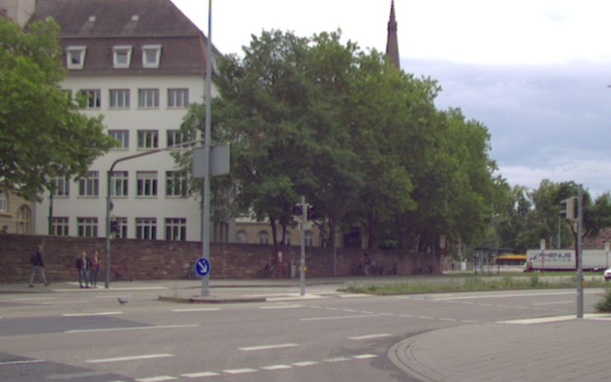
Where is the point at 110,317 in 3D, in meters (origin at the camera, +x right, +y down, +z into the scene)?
(-4.20, 2.66, 16.93)

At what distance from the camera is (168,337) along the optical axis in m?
13.2

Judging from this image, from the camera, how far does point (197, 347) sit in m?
11.8

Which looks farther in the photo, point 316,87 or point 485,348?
point 316,87

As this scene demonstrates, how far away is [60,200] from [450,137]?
111 ft

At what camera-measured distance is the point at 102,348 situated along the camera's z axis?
1139 centimetres

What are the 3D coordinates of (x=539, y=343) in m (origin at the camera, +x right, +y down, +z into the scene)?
(3.79, 2.39, 12.51)

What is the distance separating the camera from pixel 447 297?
25418 mm

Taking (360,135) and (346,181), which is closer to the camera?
(346,181)

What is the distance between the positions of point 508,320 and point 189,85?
4648 centimetres

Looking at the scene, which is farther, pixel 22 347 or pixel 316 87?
pixel 316 87

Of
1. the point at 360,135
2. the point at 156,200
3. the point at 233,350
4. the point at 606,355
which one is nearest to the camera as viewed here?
the point at 606,355

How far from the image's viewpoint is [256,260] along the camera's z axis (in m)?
51.8

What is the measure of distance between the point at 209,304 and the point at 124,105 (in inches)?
1680

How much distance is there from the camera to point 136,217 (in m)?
60.2

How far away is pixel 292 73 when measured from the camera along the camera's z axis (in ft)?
171

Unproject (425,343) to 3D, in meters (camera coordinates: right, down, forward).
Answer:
(2.00, 2.45, 12.88)

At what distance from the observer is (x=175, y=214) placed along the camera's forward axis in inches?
2348

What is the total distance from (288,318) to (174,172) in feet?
120

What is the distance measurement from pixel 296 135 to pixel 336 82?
9.04m

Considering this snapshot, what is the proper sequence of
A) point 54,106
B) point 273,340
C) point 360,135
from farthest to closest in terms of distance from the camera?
point 360,135 → point 54,106 → point 273,340

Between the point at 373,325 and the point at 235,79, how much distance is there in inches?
1511

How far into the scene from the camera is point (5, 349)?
37.2 ft
